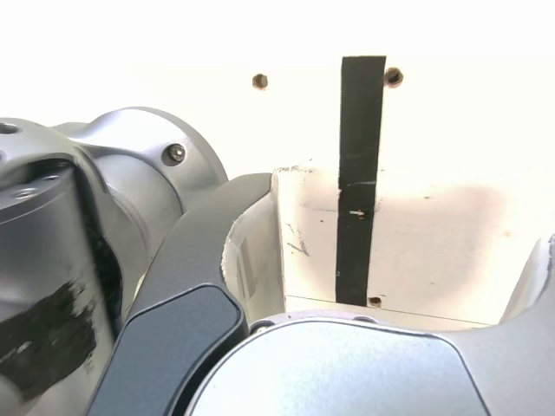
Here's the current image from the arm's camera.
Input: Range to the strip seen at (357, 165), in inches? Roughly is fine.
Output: 7 inches.
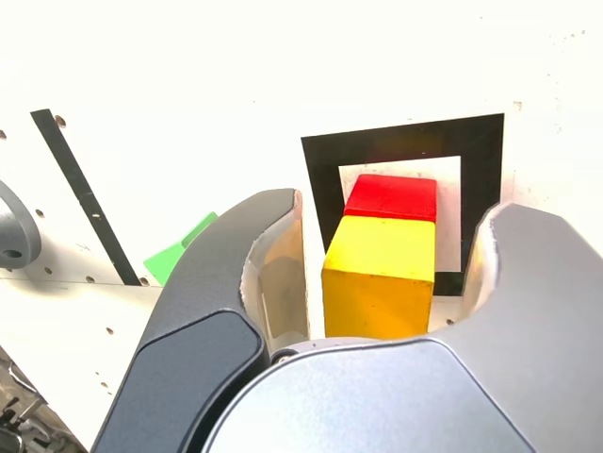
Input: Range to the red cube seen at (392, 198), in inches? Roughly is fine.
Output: 7 inches.
